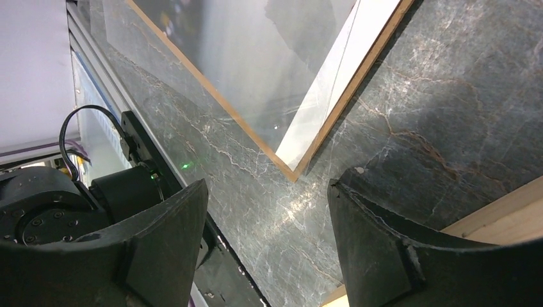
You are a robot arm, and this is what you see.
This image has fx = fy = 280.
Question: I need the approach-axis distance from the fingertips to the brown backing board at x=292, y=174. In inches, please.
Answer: 0.7 in

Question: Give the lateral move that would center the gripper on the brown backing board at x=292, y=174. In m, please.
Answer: Right 0.016 m

